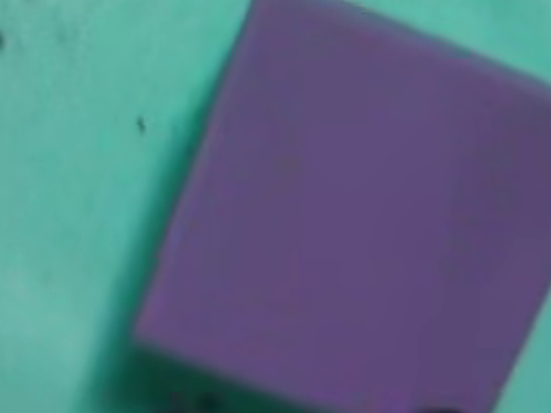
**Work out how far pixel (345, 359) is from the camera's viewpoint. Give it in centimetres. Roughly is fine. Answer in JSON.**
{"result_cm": 15}

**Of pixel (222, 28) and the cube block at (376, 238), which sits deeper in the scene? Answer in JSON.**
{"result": "pixel (222, 28)"}

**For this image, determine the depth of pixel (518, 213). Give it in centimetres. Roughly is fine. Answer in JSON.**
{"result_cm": 15}

